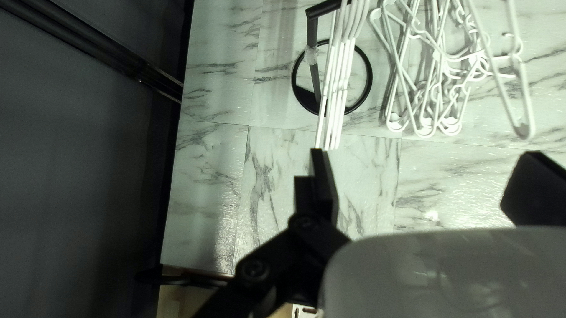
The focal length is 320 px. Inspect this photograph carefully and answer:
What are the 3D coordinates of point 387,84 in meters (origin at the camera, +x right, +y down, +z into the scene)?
(0.202, -0.162, 0.637)

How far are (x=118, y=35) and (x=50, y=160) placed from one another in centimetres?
28.2

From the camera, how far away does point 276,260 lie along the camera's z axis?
100 millimetres

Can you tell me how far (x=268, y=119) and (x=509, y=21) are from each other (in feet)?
1.614

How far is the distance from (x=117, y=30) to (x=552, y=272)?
748 millimetres

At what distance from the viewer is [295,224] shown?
0.106 meters

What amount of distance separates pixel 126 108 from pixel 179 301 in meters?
0.426

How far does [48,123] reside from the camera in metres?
0.520

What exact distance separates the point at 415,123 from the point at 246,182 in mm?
352

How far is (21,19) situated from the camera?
0.467m

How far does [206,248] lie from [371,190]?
35.5 cm

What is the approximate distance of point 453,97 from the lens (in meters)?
0.609

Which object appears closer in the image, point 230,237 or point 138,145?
point 230,237

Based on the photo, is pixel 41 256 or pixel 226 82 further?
pixel 226 82

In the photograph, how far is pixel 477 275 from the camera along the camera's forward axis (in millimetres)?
72

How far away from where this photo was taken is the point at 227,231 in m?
0.666

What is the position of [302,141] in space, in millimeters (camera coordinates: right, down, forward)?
(36, -53, 655)

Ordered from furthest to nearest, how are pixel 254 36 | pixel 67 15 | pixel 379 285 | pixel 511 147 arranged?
pixel 254 36 > pixel 511 147 > pixel 67 15 > pixel 379 285

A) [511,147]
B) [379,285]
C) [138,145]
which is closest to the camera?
[379,285]

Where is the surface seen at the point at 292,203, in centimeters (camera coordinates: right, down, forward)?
(1.7, 7.3, 65.0)

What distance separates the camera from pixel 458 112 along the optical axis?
608 mm

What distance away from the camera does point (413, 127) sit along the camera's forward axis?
623 mm

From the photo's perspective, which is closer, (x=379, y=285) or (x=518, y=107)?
(x=379, y=285)
